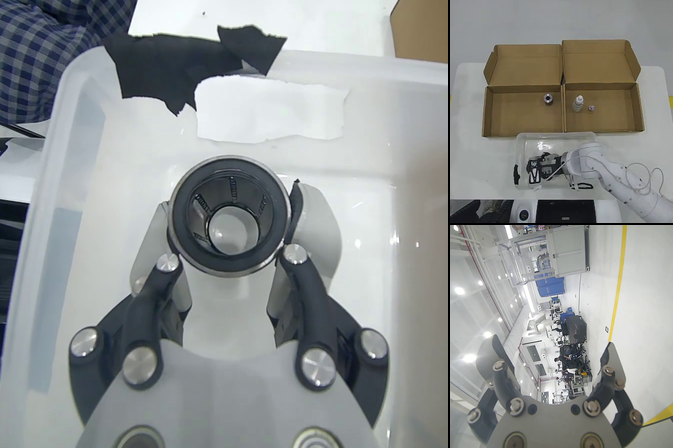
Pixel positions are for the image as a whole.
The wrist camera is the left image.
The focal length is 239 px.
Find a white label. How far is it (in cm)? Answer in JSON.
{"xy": [273, 110], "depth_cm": 11.1}
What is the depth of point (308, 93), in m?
0.098
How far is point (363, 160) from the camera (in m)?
0.156
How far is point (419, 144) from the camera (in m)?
0.128
